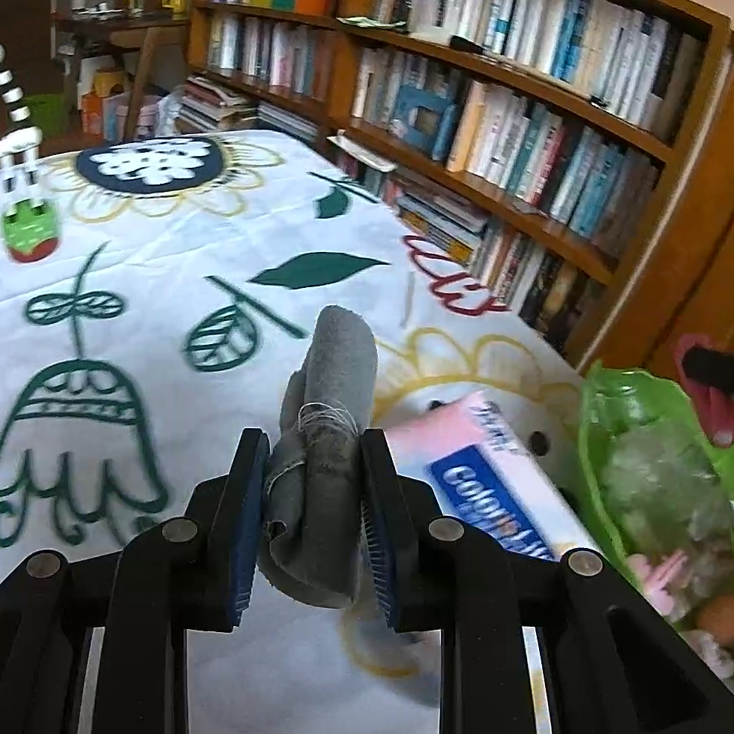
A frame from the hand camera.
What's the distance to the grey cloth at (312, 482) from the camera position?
10.7 centimeters.
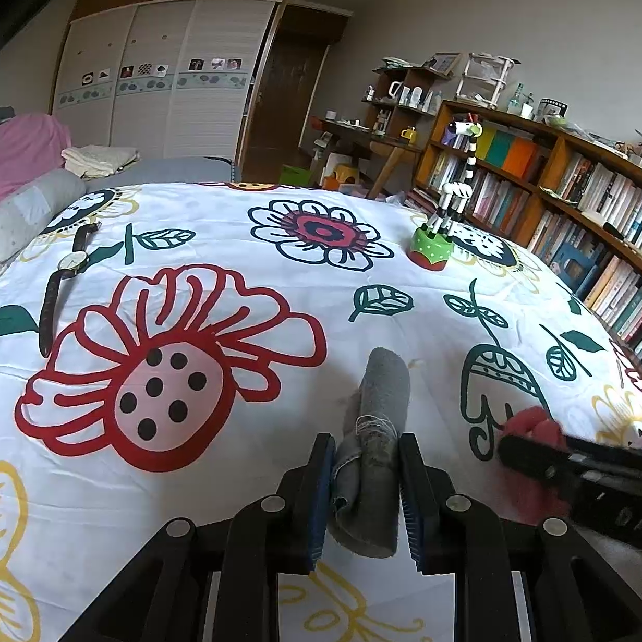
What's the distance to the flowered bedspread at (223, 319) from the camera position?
18.9 centimeters.
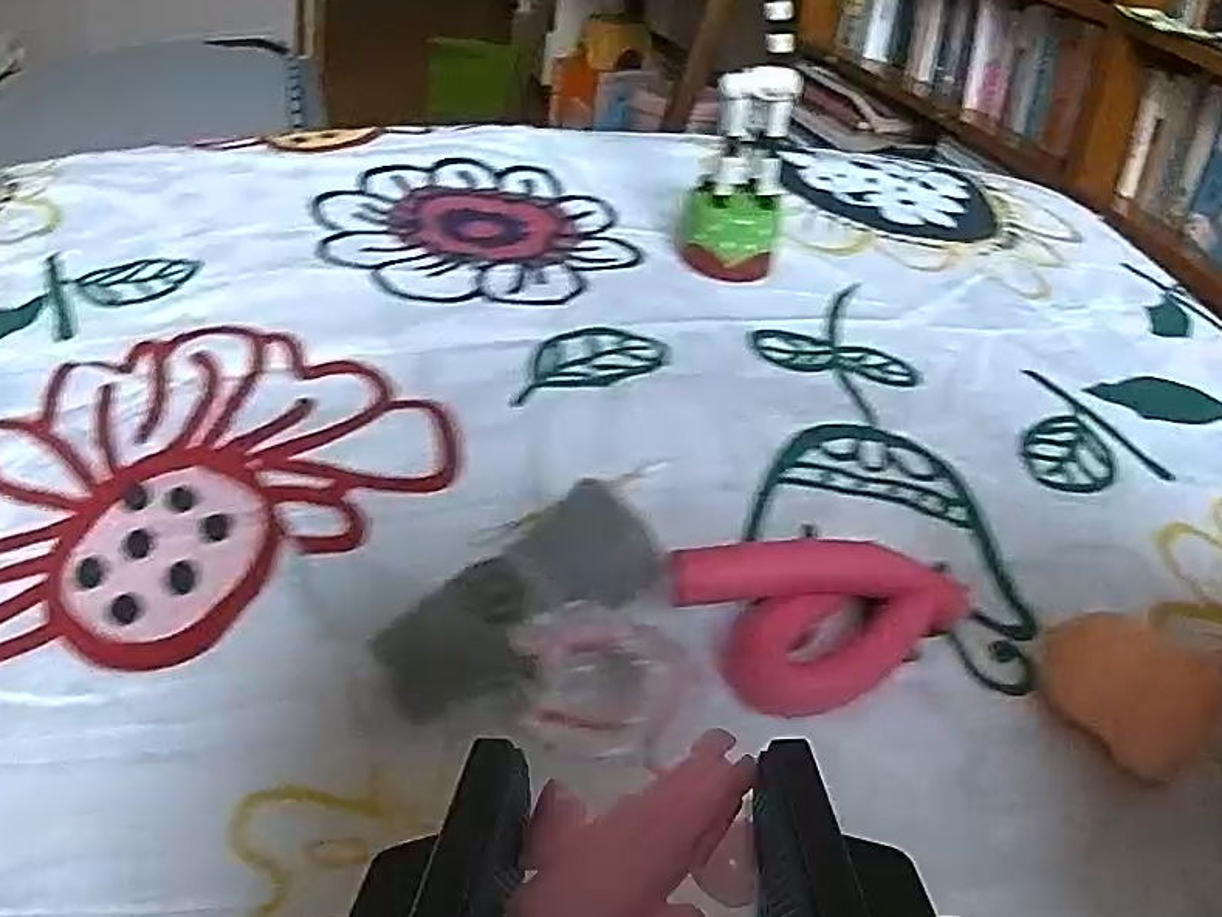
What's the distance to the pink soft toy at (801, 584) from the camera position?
25.5 centimeters.
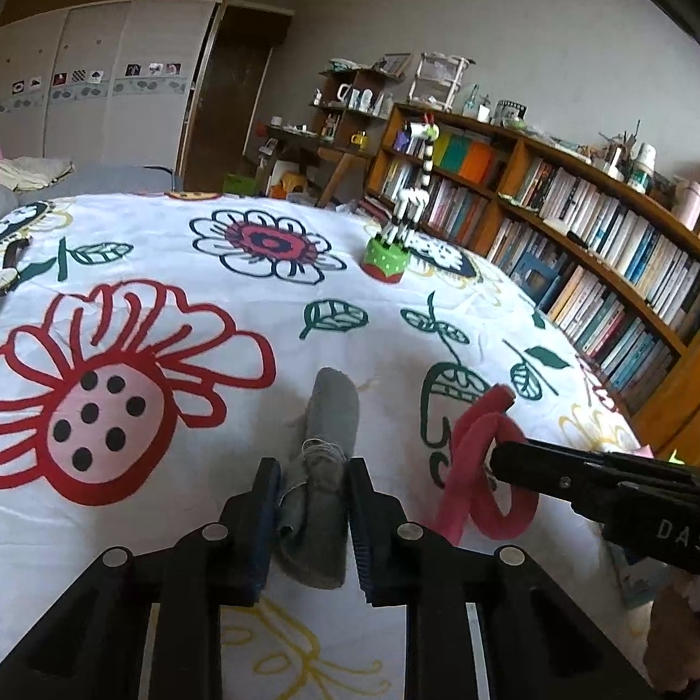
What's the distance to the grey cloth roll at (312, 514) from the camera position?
10.5 centimeters.
